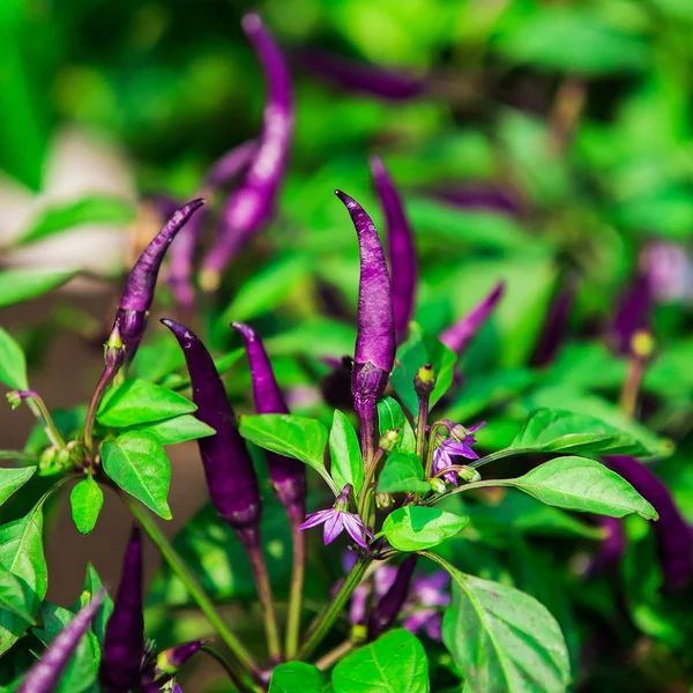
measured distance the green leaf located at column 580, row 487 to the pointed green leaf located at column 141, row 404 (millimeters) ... 110
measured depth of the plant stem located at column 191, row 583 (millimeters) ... 339
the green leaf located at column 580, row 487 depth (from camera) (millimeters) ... 312
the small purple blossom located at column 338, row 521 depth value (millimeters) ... 304
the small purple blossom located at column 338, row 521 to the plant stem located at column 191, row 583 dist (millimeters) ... 55
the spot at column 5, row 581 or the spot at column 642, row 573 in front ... spot at column 5, row 581
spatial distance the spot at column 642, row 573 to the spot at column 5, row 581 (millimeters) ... 212
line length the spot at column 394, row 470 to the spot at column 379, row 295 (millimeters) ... 44
